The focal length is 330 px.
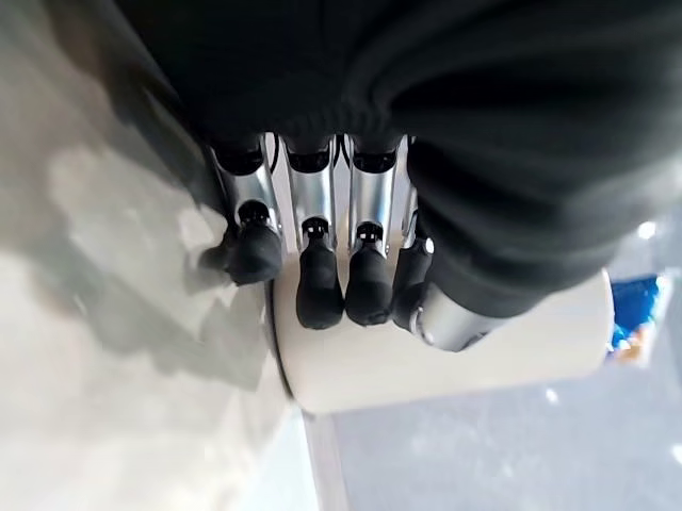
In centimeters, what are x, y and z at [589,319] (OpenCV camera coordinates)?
(10.5, 1.9, 14.6)

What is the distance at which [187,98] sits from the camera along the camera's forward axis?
7.8 centimetres

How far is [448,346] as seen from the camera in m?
0.104

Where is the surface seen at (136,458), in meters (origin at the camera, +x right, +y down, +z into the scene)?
(-0.039, 0.034, 0.062)

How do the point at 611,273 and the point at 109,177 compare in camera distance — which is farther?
the point at 611,273

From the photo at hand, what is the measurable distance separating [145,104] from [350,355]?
115mm

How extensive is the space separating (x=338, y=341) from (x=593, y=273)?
0.345 ft

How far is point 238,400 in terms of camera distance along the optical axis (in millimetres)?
107

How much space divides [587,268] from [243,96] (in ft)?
0.255

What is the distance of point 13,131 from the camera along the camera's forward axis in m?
0.046

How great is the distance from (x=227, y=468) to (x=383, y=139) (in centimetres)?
10.6

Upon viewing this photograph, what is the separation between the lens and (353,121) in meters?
0.075

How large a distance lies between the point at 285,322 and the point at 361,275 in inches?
1.73

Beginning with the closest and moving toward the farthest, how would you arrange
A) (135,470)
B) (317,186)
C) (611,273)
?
(135,470) → (317,186) → (611,273)

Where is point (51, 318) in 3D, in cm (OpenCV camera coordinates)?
(-4.3, 0.6, 4.8)

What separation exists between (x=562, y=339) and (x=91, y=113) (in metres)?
0.175

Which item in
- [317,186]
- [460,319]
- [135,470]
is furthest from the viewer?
[317,186]

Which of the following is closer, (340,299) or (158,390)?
(158,390)

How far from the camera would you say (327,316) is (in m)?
0.132

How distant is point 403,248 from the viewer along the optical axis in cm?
13.7

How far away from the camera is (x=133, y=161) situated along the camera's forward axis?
71 mm

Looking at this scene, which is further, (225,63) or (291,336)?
(291,336)

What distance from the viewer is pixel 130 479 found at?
0.196 ft
